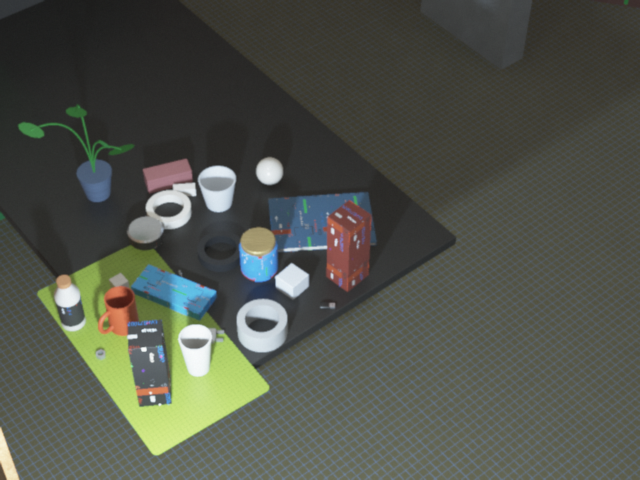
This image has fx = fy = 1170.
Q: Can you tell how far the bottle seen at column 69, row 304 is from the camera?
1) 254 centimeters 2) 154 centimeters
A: 1
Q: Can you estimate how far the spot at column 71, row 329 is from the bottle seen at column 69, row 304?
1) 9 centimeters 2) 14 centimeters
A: 1
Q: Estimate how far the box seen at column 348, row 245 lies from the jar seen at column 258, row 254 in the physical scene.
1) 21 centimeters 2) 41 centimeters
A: 1
